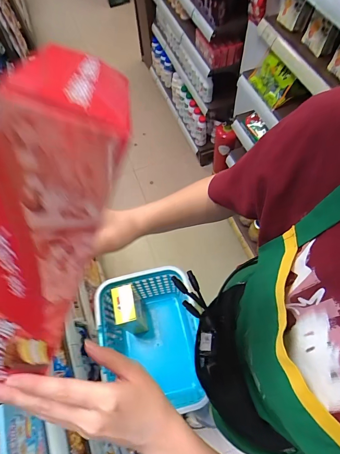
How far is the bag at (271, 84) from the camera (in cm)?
104.1
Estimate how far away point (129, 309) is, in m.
0.948
